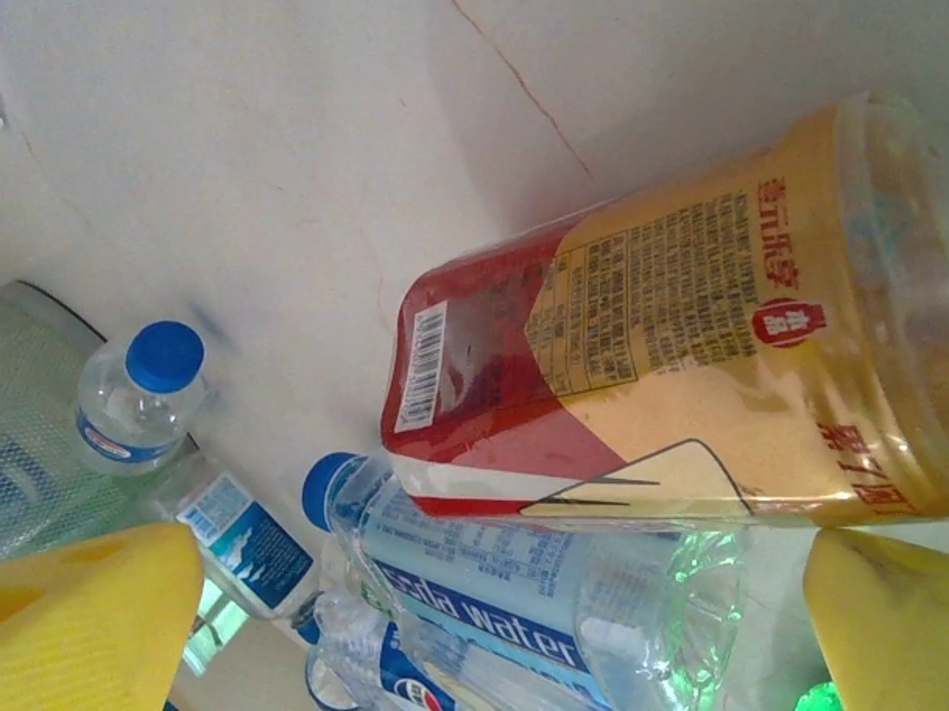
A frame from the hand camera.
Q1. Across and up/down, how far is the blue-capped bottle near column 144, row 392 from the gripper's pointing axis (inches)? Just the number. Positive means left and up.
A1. (6.5, -3.0)

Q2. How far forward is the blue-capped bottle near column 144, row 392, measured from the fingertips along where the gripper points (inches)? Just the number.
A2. 6.6

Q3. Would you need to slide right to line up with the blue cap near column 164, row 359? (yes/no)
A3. No.

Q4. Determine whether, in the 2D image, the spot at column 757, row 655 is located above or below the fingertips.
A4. Below.

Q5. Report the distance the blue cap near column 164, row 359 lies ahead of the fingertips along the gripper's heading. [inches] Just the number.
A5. 6.6

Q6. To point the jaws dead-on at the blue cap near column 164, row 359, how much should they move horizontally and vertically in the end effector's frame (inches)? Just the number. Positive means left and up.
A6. (5.9, -2.3)

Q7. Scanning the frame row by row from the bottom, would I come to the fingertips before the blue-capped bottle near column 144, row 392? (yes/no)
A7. Yes.

